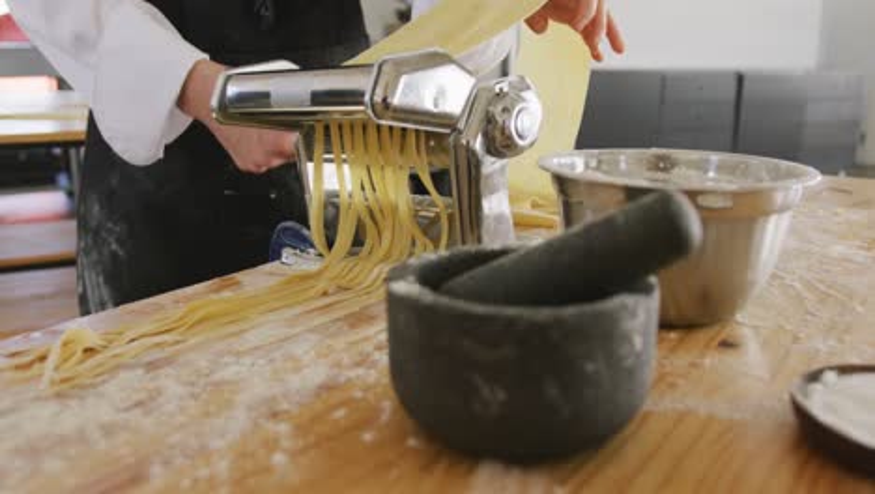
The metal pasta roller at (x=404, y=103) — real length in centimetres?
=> It's 21 cm long.
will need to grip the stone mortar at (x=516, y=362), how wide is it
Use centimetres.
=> Roughly 13 cm.
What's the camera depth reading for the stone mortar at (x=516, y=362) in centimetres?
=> I'd say 59 cm.
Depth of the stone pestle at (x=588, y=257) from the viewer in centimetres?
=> Close to 60 cm.
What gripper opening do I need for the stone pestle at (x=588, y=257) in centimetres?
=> I'd put it at 4 cm.
